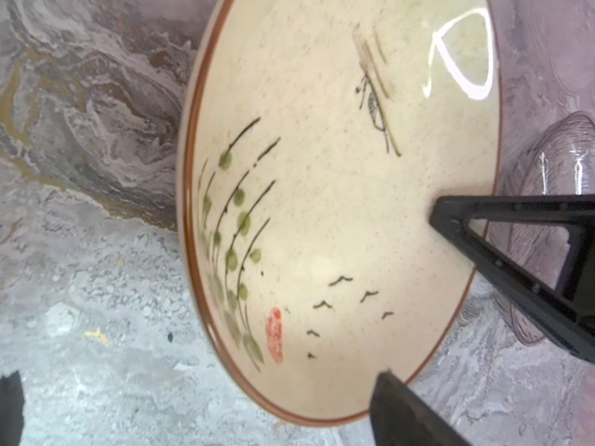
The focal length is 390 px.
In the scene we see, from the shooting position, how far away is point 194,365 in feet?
0.51

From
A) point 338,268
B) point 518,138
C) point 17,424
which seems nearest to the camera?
point 17,424

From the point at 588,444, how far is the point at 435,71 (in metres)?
0.55

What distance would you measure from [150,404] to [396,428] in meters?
0.09

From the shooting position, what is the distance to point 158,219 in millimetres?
131

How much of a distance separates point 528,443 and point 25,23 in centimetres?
50.1

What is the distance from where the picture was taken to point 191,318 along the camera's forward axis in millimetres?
150

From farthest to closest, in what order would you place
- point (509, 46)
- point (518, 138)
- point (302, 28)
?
1. point (518, 138)
2. point (509, 46)
3. point (302, 28)

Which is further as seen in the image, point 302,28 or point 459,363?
point 459,363

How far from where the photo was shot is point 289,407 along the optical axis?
0.14 metres

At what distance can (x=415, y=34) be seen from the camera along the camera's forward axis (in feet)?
0.60

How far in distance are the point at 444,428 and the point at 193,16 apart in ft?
0.40

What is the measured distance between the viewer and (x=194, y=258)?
9.9cm

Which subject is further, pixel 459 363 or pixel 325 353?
pixel 459 363

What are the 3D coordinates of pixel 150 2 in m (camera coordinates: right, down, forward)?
(-0.046, -0.066, 0.112)

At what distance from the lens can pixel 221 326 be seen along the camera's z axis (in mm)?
114

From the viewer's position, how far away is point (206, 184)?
0.12 meters

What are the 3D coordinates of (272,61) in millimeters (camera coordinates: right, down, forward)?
(-9, -53, 136)

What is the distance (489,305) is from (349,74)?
0.737ft

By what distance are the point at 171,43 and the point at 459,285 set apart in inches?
6.68

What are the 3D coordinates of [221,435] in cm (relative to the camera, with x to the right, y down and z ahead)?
(-3.4, 8.3, 17.5)

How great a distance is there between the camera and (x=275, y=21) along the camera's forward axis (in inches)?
5.14

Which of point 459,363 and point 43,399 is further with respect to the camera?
point 459,363
